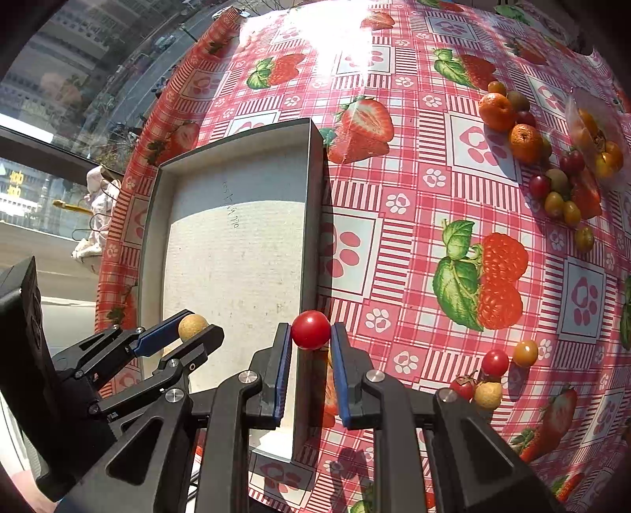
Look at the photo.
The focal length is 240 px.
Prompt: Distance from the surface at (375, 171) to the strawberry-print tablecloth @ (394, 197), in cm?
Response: The distance is about 2.9 cm.

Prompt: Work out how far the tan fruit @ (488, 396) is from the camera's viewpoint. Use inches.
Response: 4.6 in or so.

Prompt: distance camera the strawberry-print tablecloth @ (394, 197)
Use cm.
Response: I'd estimate 17.9 cm.

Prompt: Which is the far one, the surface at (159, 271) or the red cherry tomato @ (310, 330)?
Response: Probably the surface at (159, 271).

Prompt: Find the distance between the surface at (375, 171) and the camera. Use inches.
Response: I'd estimate 7.3 in.

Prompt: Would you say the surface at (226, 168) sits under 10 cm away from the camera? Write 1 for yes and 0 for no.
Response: 0

